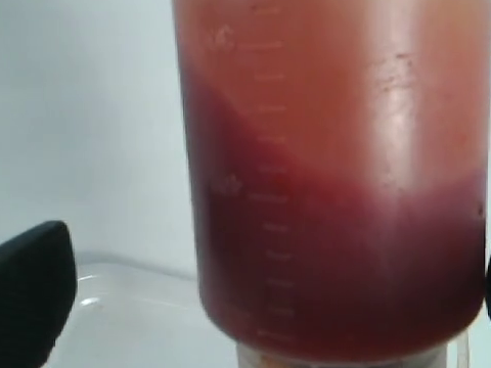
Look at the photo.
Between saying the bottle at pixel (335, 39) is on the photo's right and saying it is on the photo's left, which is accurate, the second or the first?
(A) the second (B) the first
B
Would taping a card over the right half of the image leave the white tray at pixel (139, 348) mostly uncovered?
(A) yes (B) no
A
